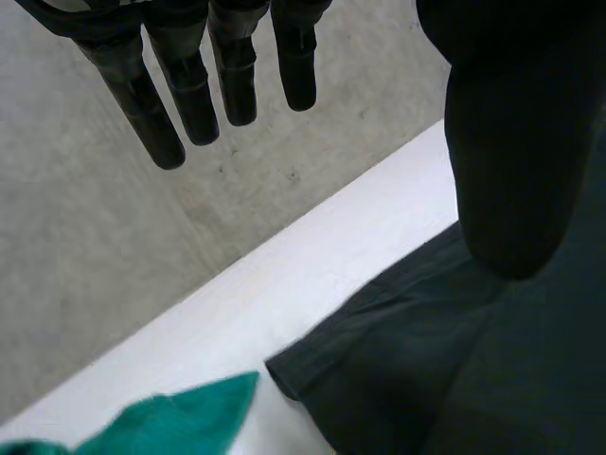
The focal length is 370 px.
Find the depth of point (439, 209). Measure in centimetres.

46.2

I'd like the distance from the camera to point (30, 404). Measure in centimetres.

53.3

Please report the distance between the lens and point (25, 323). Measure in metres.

0.522

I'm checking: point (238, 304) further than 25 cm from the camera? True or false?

true

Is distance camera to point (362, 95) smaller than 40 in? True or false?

true

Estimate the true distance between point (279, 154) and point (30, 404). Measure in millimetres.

545

